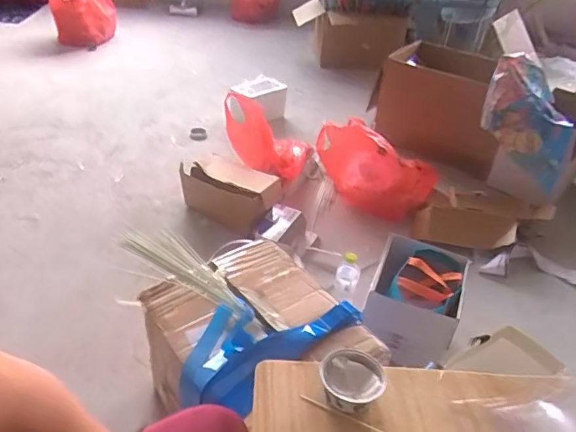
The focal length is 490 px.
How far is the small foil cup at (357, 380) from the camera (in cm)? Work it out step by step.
Endpoints: (320, 380), (386, 380)
Physical size ≈ 8.7 cm
Size in the image = 386 − 320 = 66 px
Depth = focal length × physical size / size in the image = 490 × 8.7 / 66 = 64.6 cm
